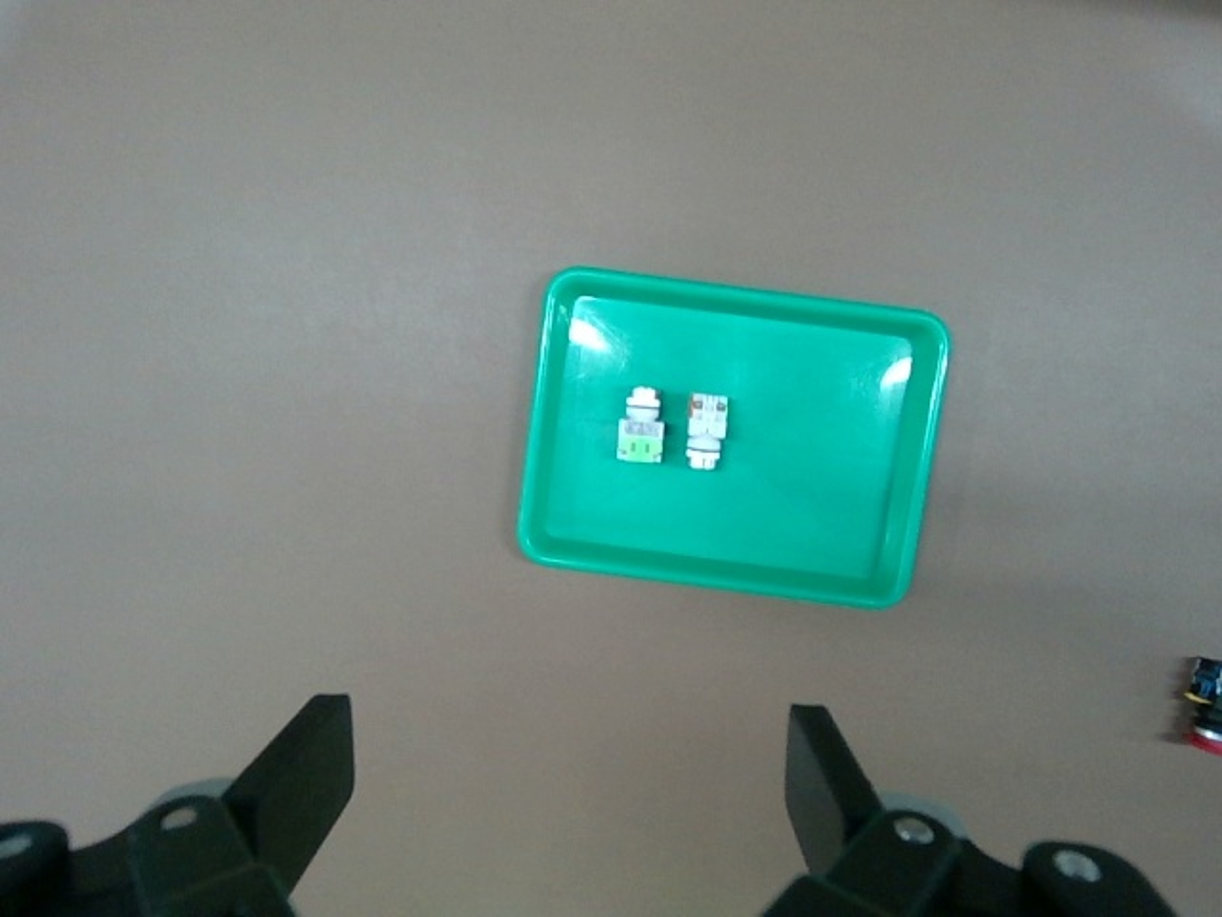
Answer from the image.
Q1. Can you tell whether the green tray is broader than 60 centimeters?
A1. No

